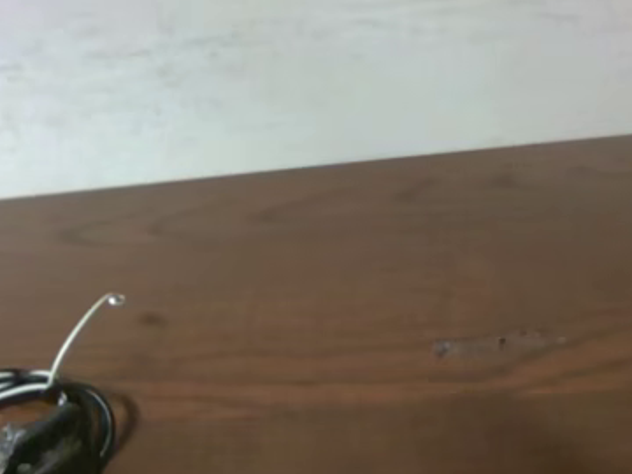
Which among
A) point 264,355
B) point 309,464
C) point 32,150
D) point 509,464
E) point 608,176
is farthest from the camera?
point 32,150

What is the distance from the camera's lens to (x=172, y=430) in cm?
32.9

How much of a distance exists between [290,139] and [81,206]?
0.236m

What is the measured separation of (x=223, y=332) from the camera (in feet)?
1.316

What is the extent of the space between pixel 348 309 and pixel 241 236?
15.7 centimetres

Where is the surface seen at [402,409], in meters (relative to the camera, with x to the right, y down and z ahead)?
(0.049, 0.096, 0.311)

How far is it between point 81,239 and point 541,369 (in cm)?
43.6

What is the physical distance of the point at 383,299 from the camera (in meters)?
0.400

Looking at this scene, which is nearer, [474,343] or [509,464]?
[509,464]

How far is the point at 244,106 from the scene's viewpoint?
0.599 meters

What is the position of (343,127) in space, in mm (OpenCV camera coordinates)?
(30, -114, 600)

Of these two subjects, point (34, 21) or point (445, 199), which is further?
point (34, 21)

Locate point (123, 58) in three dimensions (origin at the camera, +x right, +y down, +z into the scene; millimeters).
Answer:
(-189, -177, 590)

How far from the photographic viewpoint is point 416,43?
549 mm

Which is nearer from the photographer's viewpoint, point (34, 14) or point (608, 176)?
point (608, 176)

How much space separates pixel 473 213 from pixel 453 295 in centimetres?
11.7

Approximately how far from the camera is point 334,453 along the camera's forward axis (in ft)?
0.963

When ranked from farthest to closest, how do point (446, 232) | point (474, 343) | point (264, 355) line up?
point (446, 232) > point (264, 355) > point (474, 343)

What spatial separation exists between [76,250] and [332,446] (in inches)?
13.88

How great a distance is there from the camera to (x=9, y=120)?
0.637 meters

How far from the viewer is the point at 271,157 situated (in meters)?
0.624

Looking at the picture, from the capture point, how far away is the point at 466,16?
533 millimetres

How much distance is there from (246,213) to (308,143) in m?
0.113
